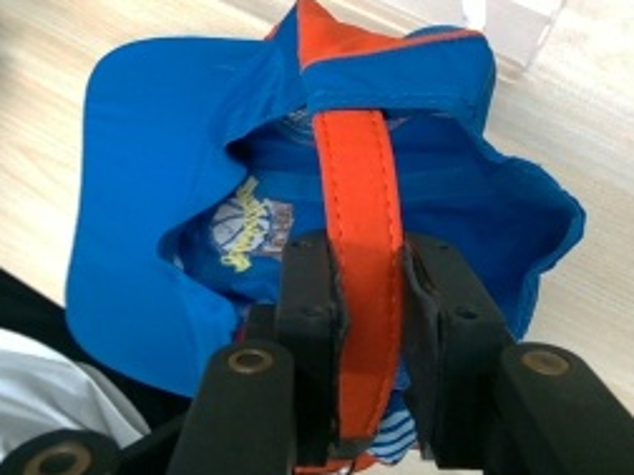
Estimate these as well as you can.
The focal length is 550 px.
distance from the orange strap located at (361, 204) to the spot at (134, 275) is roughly 8.4 inches
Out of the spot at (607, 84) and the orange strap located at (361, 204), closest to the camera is the orange strap located at (361, 204).
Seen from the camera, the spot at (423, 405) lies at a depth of 3.3 inches.
